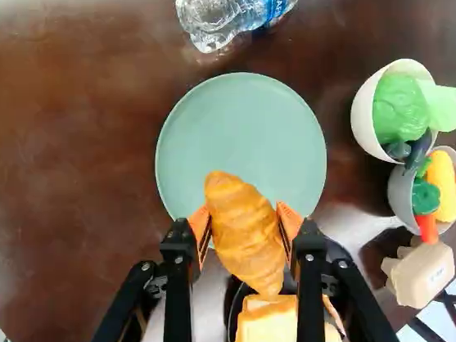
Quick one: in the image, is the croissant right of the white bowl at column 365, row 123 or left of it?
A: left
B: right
A
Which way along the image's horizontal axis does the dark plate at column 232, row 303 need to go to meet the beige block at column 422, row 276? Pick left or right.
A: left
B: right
B
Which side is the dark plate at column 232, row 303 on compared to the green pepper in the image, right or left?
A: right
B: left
B
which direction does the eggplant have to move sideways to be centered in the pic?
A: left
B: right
A
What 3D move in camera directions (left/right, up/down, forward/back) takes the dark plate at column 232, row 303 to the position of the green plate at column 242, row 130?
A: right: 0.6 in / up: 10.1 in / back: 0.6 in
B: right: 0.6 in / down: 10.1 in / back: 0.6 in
A
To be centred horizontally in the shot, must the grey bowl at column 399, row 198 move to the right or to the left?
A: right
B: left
B
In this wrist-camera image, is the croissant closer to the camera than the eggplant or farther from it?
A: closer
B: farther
A
